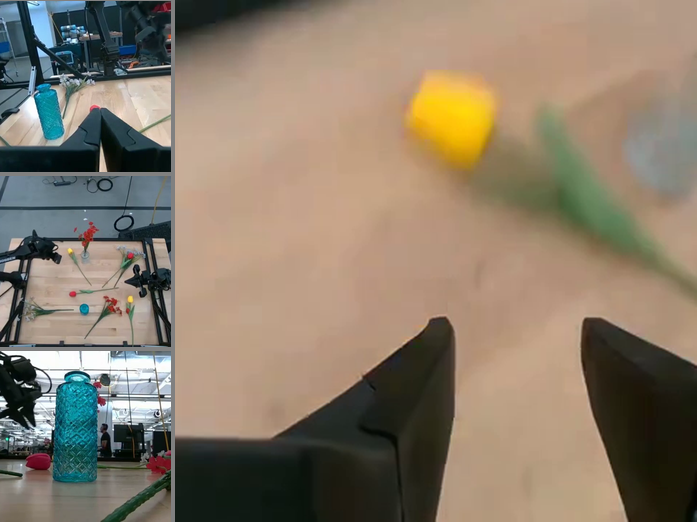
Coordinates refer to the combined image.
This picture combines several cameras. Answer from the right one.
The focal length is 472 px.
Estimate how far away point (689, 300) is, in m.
0.260
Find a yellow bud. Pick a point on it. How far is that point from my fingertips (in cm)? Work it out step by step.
Where the fingertips would meet: pixel (517, 347), depth ≈ 11.0 cm
Yellow bud: pixel (452, 118), depth ≈ 22.4 cm
Forward = object depth - fingertip depth = 22.4 - 11.0 = 11.4 cm
Right of the fingertips ≈ -2.1 cm
Down from the fingertips ≈ -8.9 cm
Total distance = √(forward² + right² + down²) = √(11.4² + (-2.1)² + (-8.9)²) = 14.6 cm
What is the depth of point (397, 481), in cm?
6.1
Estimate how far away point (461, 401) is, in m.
0.221
